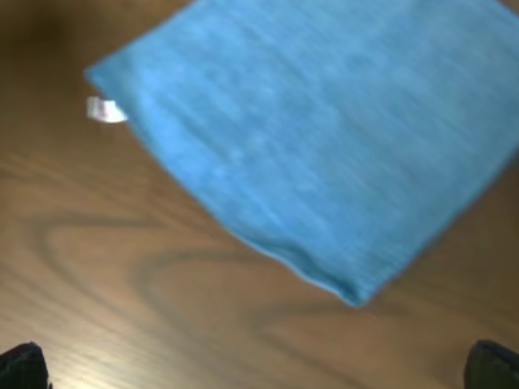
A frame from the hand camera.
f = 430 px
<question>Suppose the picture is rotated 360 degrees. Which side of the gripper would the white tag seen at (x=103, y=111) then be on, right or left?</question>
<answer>left</answer>
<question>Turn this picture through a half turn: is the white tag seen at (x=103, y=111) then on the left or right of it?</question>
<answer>right</answer>
